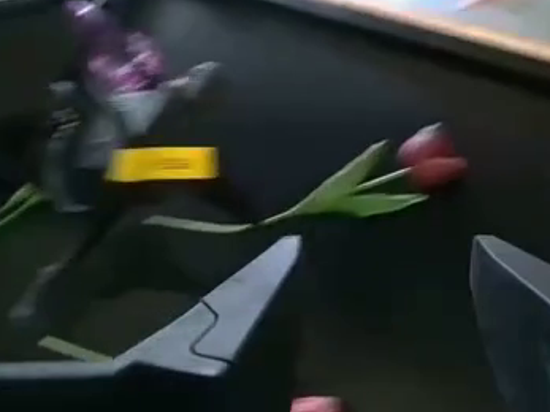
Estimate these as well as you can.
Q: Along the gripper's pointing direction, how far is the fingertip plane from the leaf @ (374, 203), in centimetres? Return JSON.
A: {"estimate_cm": 32.8}
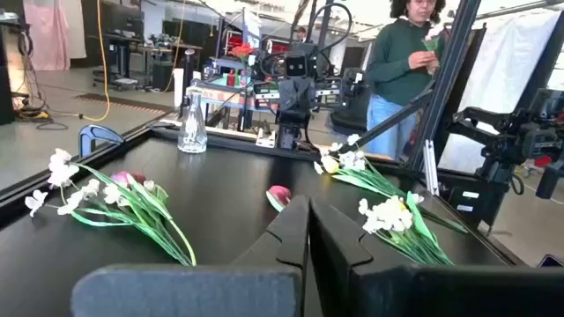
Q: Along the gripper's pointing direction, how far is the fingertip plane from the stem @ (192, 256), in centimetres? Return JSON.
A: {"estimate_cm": 18.0}
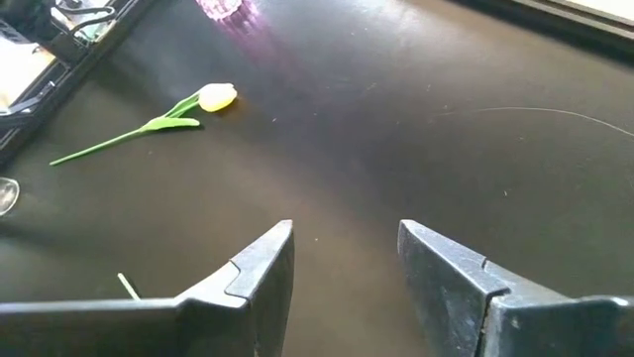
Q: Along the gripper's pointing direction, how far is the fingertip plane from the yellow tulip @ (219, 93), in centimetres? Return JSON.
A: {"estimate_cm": 34.2}
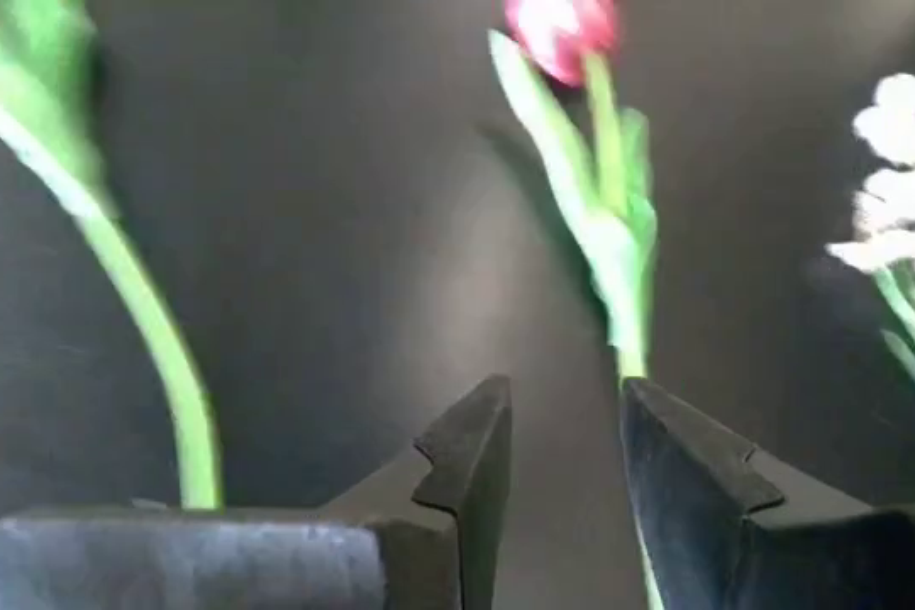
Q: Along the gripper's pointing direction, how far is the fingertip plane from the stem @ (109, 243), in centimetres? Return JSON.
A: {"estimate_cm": 7.8}
